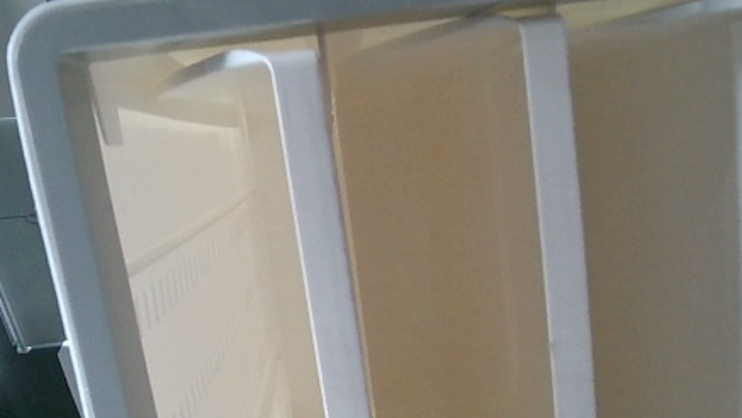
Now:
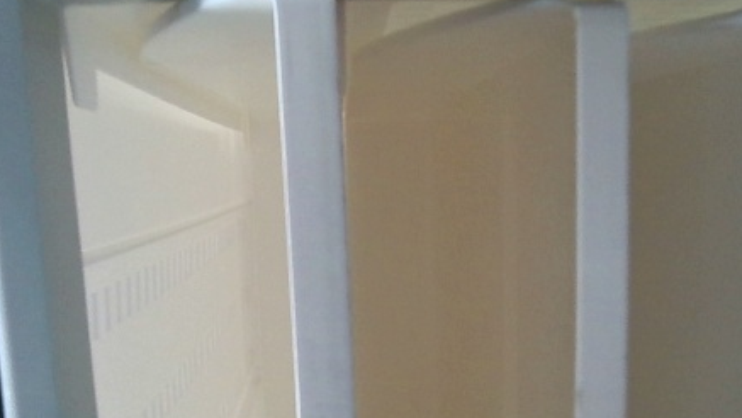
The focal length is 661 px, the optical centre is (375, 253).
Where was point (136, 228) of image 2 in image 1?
[161, 238]
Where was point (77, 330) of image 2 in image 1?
[129, 334]
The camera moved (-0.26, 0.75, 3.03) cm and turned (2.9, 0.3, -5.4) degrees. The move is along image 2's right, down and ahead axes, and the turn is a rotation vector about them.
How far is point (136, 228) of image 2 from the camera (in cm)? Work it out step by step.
Same point in image 1: (161, 238)
Lens distortion: small
Corrected for the turn = (161, 238) rotated by (-2.9, -0.3, 5.4) degrees = (158, 251)
Parallax in y = 251 − 228 = 23 px
Pixels from centre = 251 − 253 = -2 px
Depth = (focal length × move down − pixels from centre × move ahead) ÷ parallax = (661 × 0.75 − (-2) × 3.03) ÷ 23 = (495.75 − (-6.06)) ÷ 23 = 501.81 ÷ 23 = 21.8 cm
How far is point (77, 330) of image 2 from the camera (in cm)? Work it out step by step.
Same point in image 1: (129, 334)
Lens distortion: small
Corrected for the turn = (129, 334) rotated by (-2.9, -0.3, 5.4) degrees = (115, 344)
Parallax in x = 115 − 77 = 38 px
Pixels from centre = 115 − 375 = -260 px
Depth = (focal length × move right − pixels from centre × move ahead) ÷ parallax = (661 × (-0.26) − (-260) × 3.03) ÷ 38 = (-171.86 − (-787.8)) ÷ 38 = 615.94 ÷ 38 = 16.2 cm
